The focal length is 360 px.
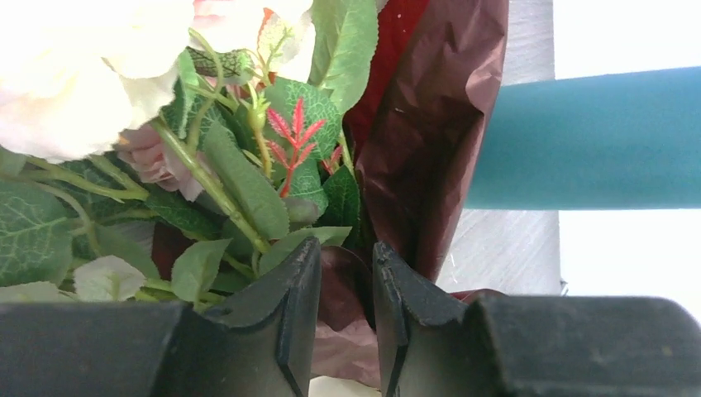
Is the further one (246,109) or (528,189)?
(528,189)

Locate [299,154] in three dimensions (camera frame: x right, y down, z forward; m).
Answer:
(-0.020, -0.019, 0.142)

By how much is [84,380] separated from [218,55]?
0.121 meters

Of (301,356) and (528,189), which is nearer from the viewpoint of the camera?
(301,356)

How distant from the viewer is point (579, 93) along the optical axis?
206 millimetres

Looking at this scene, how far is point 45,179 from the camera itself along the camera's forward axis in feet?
0.395

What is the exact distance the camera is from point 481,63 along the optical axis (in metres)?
0.140

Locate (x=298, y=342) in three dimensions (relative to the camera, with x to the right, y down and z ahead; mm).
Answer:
(-12, 33, 83)

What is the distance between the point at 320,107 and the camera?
14.2 cm

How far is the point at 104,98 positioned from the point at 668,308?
111mm

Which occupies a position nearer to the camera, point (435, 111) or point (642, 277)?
point (435, 111)

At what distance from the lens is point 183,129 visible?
0.398 ft

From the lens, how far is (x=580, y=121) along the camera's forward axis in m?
0.198

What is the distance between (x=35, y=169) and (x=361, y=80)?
12.1cm

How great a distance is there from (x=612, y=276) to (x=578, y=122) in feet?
2.010

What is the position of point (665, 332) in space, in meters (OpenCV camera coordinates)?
(0.028, 0.012, 0.032)

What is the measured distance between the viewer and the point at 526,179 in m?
0.226

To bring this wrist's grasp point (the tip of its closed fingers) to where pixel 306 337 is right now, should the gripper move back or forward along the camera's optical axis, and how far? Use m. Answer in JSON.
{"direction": "back", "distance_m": 0.050}

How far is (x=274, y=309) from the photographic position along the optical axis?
7.1cm

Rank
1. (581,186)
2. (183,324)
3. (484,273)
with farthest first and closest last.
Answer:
(484,273) > (581,186) > (183,324)

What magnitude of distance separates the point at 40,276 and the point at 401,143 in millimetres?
139

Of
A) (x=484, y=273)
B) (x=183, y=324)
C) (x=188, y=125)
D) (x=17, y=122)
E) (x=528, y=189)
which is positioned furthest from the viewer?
(x=484, y=273)

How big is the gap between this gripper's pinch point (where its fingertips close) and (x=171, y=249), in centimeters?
7.5

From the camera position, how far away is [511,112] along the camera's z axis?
225mm

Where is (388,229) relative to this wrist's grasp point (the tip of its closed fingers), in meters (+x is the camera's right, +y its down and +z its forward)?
(0.019, -0.005, 0.008)

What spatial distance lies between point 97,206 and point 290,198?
0.072m

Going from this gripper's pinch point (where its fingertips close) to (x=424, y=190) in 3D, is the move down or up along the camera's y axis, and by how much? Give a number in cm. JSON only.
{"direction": "up", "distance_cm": 2.2}
